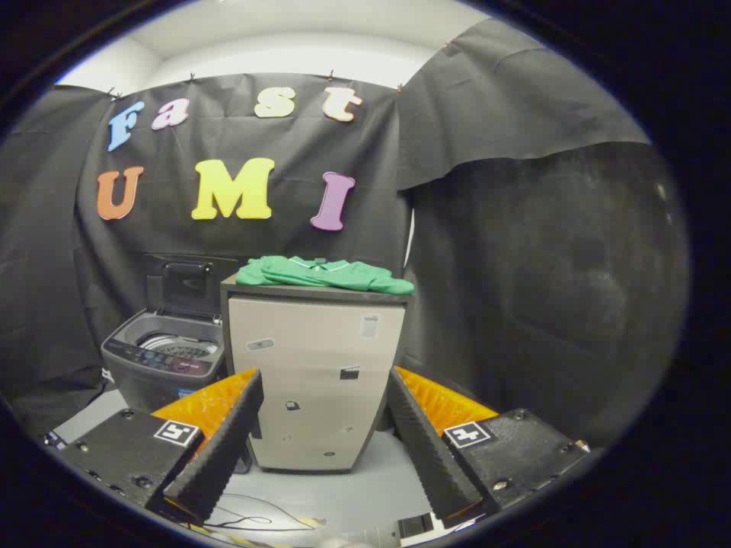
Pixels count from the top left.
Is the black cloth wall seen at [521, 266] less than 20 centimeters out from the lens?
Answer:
No
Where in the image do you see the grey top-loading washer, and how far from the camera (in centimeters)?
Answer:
[164, 365], 37.7 centimeters
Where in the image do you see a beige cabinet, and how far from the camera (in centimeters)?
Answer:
[316, 380], 48.3 centimeters
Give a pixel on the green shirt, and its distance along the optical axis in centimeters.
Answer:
[324, 274], 50.4 centimeters
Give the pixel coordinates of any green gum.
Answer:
Not found
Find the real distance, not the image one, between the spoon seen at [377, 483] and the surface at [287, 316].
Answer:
Not found
